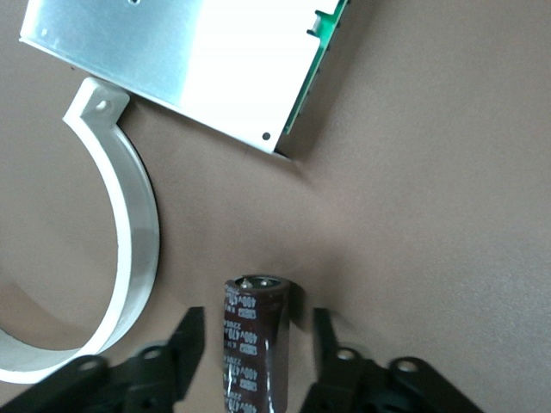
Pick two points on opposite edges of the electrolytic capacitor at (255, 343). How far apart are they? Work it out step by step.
Actual size ≈ 3.0 cm
Edges: (223, 342), (289, 345)
Size in pixels = sqrt((289 - 223)^2 + (345 - 342)^2) = 66 px
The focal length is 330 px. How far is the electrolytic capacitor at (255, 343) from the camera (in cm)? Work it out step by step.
Depth = focal length * actual size / size in pixels = 330 * 3.0 / 66 = 15.0 cm
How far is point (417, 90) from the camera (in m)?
0.145
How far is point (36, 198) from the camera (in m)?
0.197
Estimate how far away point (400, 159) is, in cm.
14.9
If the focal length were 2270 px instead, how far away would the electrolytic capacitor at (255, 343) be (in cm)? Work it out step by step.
Depth = focal length * actual size / size in pixels = 2270 * 3.0 / 66 = 103.2 cm
